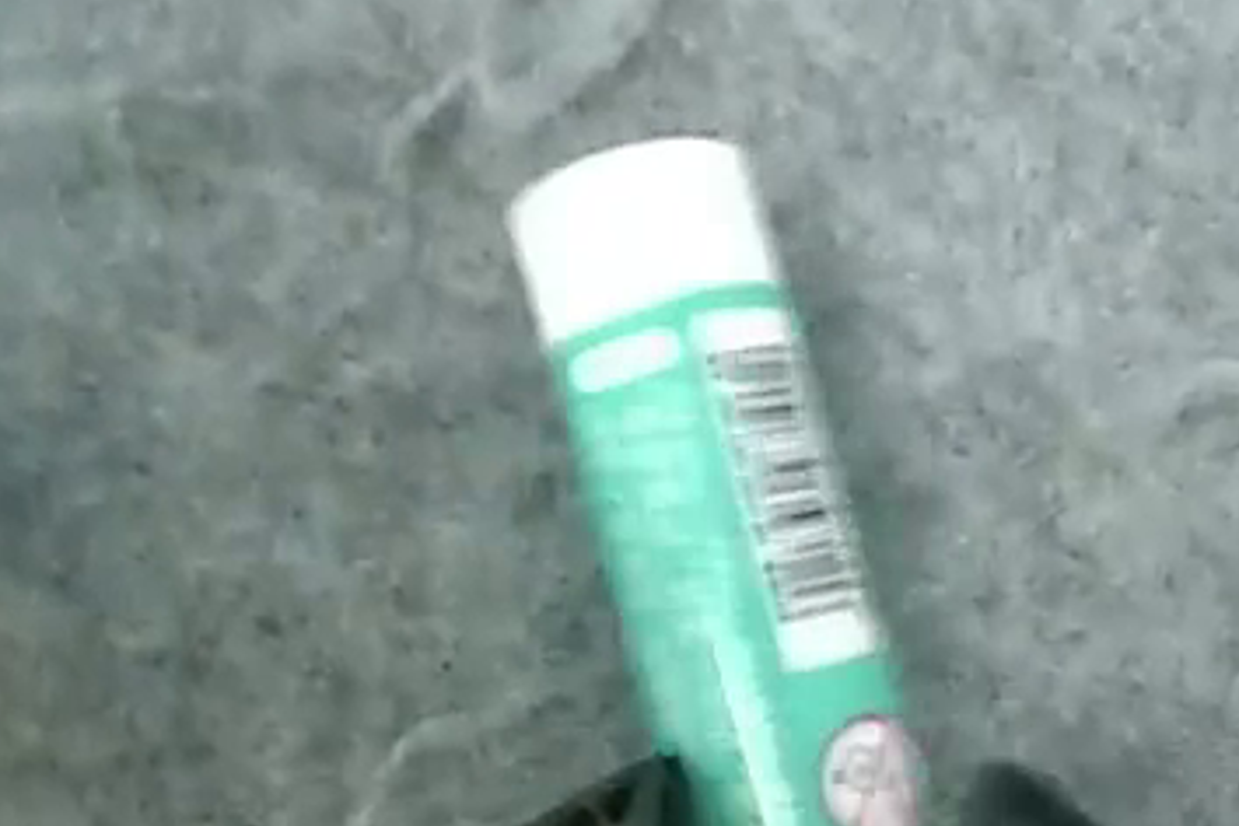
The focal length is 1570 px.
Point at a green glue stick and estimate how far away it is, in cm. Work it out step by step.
Location: (719, 596)
Edges: (641, 704), (885, 641)
Apparent size = sqrt((885 - 641)^2 + (704 - 641)^2) = 252 px
Real size: about 2.0 cm
Distance = focal length * real size / apparent size = 1570 * 2.0 / 252 = 12.5 cm
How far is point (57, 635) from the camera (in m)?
0.132
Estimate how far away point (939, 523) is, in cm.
14.1
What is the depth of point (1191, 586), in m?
0.143
